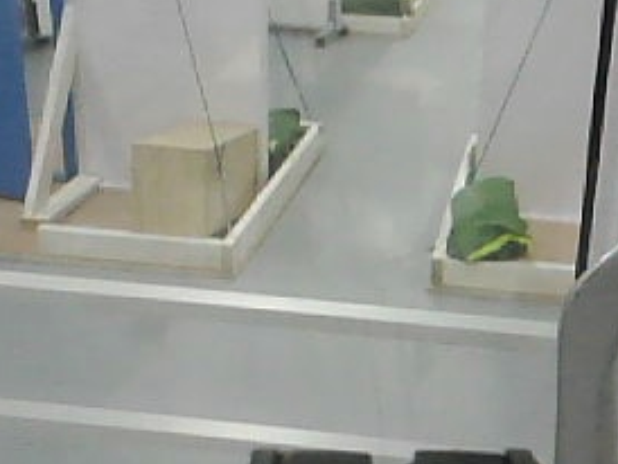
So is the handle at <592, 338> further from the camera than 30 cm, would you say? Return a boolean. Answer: True
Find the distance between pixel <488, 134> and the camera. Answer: It's roughly 48.8 cm from the lens.
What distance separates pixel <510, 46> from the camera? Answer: 47.5 cm or so.
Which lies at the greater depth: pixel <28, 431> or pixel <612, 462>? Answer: Pixel <28, 431> is further.
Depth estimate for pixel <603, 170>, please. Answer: I'd say 42.9 cm.
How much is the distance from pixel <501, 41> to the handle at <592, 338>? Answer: I'd say 14.2 cm.
